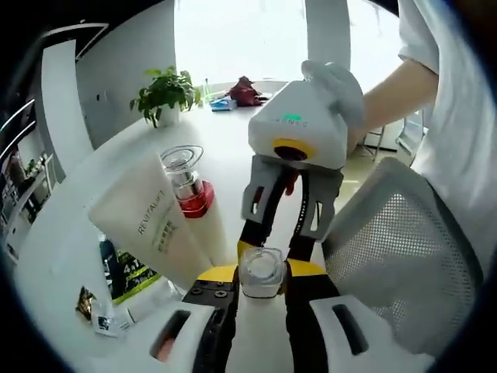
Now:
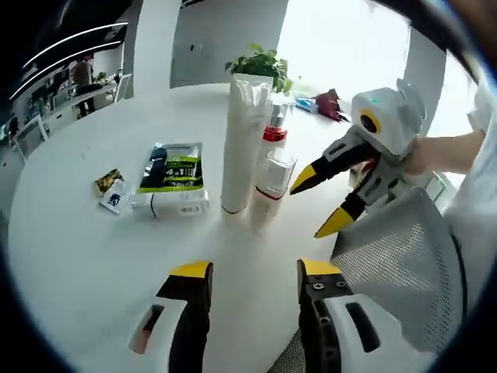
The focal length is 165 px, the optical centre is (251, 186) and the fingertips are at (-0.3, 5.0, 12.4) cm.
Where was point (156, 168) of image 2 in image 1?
[113, 269]
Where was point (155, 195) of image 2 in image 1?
[130, 307]
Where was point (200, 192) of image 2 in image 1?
[165, 283]
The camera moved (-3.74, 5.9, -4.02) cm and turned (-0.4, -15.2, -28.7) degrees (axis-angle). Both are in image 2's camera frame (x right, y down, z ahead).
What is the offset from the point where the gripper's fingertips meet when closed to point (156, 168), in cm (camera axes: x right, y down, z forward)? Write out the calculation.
Same point in image 1: (113, 269)
Lens distortion: too large to triangulate
Depth ≈ 28.1 cm
Right of the camera ≈ -18.6 cm
Down from the camera ≈ -3.6 cm
From the fingertips = (right, down, depth) - fingertips = (-18.6, -3.6, 28.1) - (-0.3, 5.0, 12.4) = (-18.3, -8.6, 15.7) cm
Between the fingers? no
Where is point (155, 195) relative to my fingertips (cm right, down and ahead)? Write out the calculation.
Same point in image 1: (130, 307)
Lens distortion: too large to triangulate
Depth ≈ 20.5 cm
Right of the camera ≈ -13.7 cm
Down from the camera ≈ 1.2 cm
From the fingertips = (right, down, depth) - fingertips = (-13.7, 1.2, 20.5) - (-0.3, 5.0, 12.4) = (-13.4, -3.8, 8.1) cm
Between the fingers? no
